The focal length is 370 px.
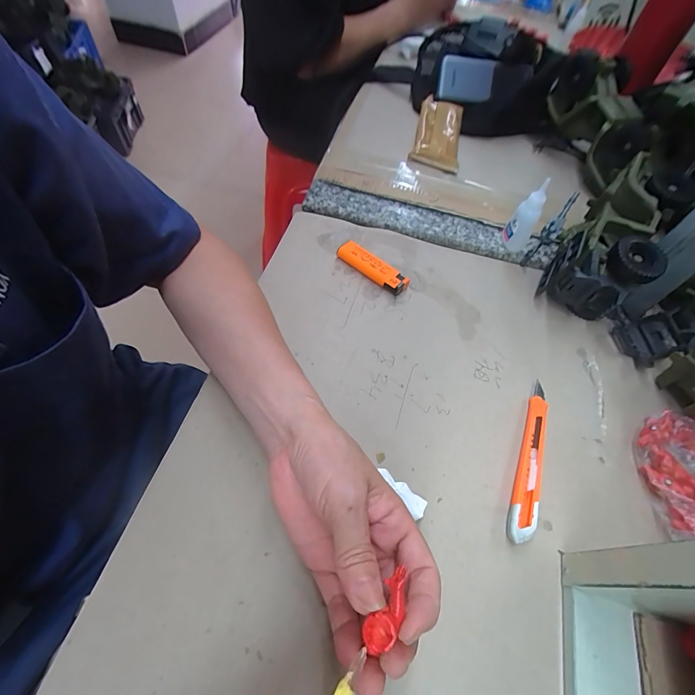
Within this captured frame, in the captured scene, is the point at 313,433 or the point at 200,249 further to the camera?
the point at 200,249

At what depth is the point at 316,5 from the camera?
1.943 feet

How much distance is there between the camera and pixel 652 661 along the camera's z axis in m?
0.218

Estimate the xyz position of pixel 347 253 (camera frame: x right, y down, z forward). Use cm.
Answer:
(0.0, -9.9, 38.7)

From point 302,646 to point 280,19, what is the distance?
0.884 m

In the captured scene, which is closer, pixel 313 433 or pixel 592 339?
pixel 313 433

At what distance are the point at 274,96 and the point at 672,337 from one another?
823 millimetres

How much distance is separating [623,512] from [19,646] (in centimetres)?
47.5

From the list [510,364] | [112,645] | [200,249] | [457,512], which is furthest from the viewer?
[510,364]

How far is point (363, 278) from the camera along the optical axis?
0.383 m

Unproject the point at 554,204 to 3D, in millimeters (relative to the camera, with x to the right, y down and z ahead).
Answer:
(284, -196, 504)

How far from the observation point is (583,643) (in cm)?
22.8

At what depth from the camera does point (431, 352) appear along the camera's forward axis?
1.121 feet

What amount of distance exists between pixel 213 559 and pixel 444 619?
6.07 inches

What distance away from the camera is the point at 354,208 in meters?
0.436

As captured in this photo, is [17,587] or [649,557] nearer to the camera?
[649,557]

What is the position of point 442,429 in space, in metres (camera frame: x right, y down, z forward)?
(0.080, 0.069, 0.307)

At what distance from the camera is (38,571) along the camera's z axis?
297 millimetres

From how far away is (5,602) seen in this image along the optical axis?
281 millimetres

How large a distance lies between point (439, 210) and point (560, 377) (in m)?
0.235

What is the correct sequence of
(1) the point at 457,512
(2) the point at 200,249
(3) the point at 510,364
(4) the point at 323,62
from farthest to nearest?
(4) the point at 323,62 → (3) the point at 510,364 → (2) the point at 200,249 → (1) the point at 457,512

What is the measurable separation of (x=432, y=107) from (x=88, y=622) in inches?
24.63

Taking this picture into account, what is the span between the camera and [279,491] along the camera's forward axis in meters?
0.225
